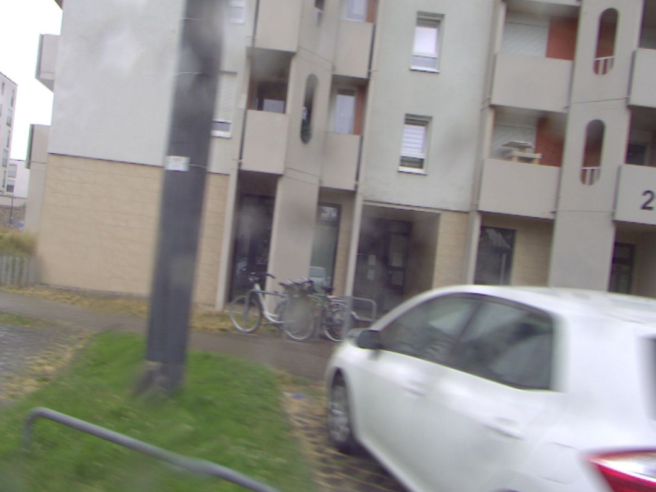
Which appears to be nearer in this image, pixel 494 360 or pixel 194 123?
pixel 494 360

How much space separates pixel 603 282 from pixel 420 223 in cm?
542

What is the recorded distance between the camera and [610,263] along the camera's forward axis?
51.2 ft

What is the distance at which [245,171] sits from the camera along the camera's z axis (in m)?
13.8

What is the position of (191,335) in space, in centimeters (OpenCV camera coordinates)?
(-122, 77, 535)

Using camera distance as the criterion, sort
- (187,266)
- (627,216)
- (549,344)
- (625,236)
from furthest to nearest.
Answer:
(625,236), (627,216), (187,266), (549,344)

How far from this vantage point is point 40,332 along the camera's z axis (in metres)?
8.54

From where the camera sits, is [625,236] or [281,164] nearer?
[281,164]

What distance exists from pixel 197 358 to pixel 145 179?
26.9ft

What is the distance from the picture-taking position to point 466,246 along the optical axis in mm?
17063

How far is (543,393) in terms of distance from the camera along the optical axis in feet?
10.0

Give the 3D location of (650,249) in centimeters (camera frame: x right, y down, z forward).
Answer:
(848, 12, 1751)

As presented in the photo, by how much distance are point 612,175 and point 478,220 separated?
318cm

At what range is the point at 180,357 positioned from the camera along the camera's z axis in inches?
202

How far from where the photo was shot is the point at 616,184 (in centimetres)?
1573

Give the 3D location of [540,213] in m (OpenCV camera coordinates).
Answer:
(5.38, -0.79, 16.58)

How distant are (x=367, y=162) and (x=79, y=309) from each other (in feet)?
24.8

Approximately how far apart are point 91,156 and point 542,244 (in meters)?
11.9

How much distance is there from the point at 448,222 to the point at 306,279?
4.64m

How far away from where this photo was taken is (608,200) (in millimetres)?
15782

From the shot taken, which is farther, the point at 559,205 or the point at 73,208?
the point at 559,205

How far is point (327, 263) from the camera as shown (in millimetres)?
16077

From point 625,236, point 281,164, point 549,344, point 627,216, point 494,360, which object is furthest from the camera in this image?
point 625,236
